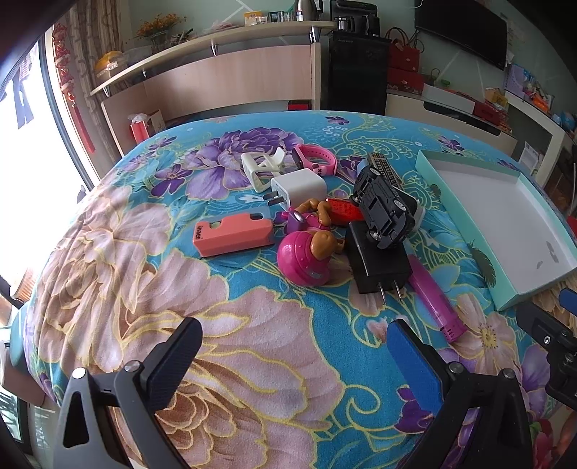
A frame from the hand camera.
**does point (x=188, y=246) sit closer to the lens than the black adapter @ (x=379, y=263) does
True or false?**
False

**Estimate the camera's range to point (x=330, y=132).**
0.329m from the camera.

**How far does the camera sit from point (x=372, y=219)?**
Somewhere near 0.155m.

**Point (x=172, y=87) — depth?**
It's about 1.047m away.

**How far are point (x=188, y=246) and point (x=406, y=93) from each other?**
1.572m or so.

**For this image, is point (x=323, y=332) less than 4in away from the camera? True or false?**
False

